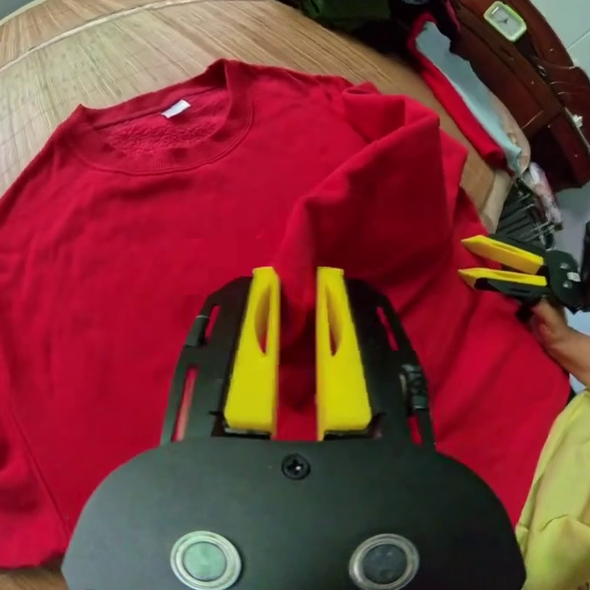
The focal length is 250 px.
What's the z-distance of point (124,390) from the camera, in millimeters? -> 147
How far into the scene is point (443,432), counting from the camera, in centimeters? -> 26.0
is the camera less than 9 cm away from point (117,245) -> No.
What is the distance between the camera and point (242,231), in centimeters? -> 20.5
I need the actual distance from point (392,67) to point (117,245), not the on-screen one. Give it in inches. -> 28.4
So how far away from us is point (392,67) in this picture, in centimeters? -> 43.7
